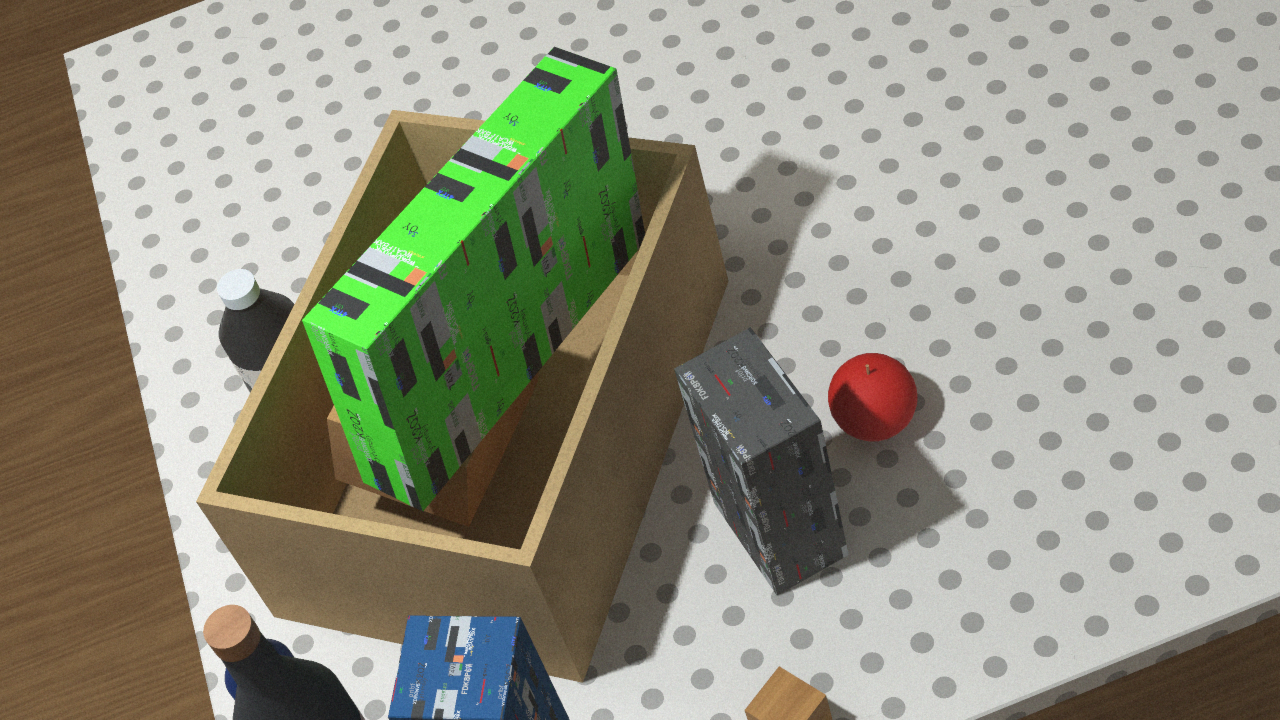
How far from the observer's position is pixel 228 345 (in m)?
1.597

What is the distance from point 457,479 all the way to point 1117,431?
0.499 meters

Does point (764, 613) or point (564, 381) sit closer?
point (764, 613)

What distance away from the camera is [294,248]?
1816 mm

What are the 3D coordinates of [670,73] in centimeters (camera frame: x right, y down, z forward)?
(2.8, -26.0, 185.6)

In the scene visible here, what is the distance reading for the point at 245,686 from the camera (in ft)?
4.134

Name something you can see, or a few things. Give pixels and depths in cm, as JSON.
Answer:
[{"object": "box", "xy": [764, 459], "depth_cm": 138.3}]

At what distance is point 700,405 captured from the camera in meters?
1.409

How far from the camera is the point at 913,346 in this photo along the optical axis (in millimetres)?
1627

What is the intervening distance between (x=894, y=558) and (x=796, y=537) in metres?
0.090

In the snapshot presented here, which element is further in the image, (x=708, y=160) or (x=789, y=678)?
(x=708, y=160)

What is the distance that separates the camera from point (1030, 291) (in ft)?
5.371

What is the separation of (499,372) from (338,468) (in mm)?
171

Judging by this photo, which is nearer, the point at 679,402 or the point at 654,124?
the point at 679,402

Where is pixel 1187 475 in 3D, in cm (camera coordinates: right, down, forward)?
(40.5, 8.6, 151.1)

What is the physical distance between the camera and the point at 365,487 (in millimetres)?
1560

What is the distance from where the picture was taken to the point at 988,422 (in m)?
1.571

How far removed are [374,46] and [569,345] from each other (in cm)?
43.6
